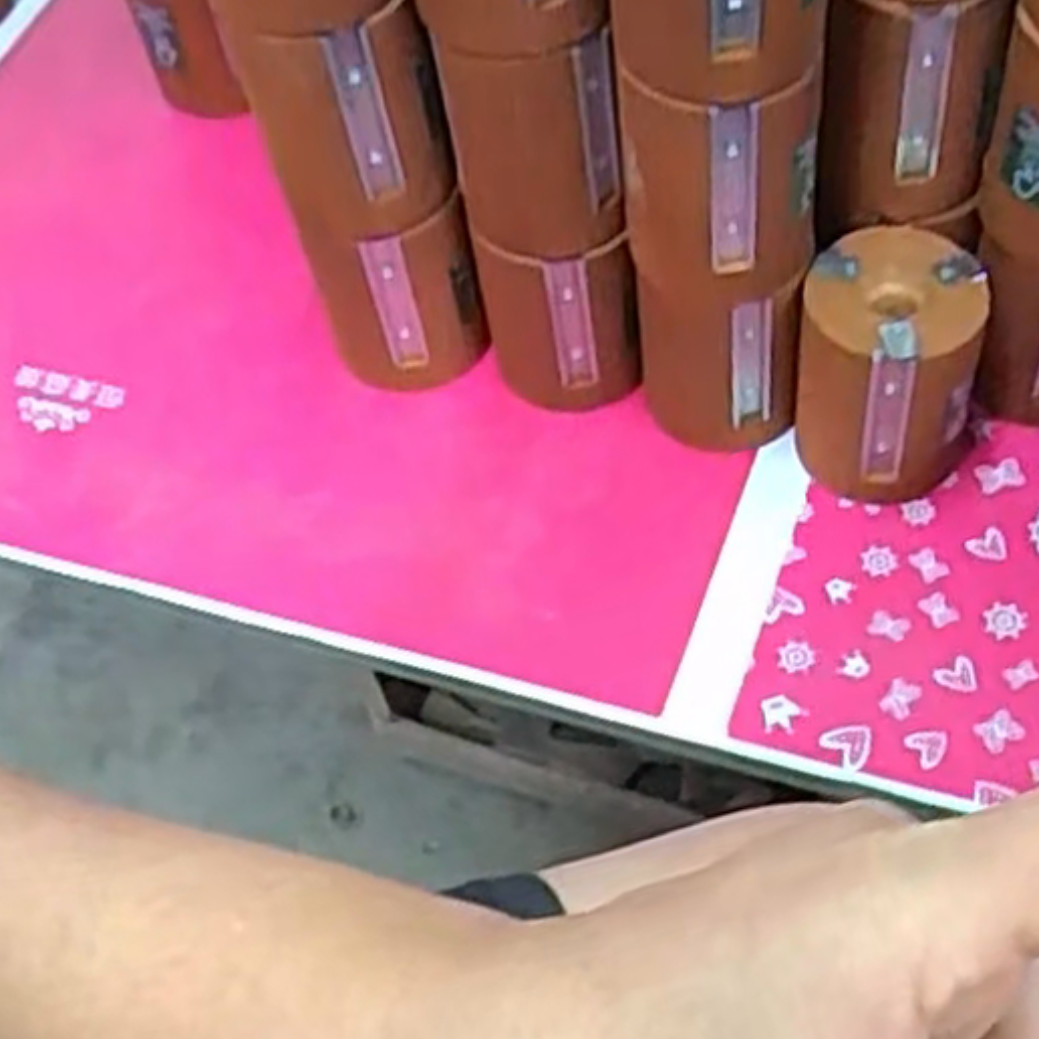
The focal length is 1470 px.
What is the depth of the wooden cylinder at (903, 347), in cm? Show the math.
Edges: (884, 225), (884, 503)
Real size ≈ 12.8 cm
Apparent size = 503 − 225 = 278 px
Depth = focal length × real size / apparent size = 1470 × 12.8 / 278 = 67.7 cm
